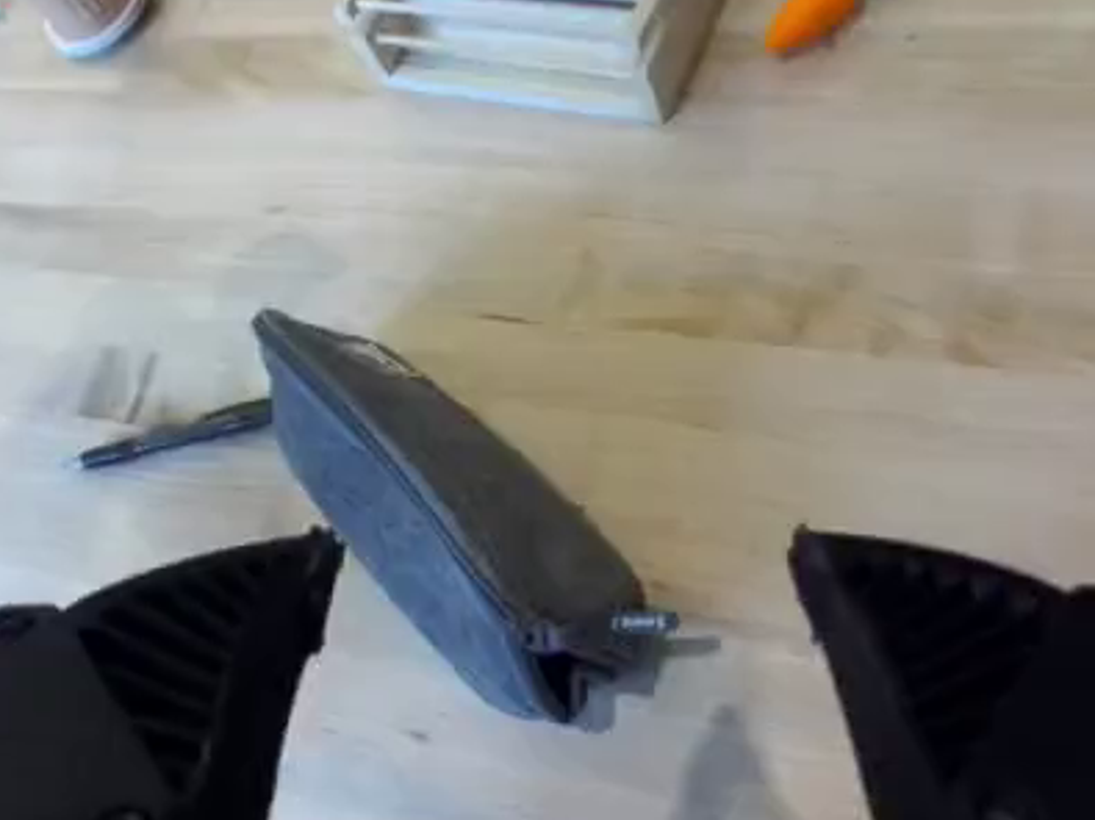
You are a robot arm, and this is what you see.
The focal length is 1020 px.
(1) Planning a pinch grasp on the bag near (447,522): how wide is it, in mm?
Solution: 87
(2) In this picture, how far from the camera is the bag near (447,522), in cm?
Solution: 39.3
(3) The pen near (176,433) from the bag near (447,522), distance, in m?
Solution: 0.244
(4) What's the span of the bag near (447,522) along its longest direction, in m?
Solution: 0.231
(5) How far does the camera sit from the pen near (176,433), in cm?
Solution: 56.4
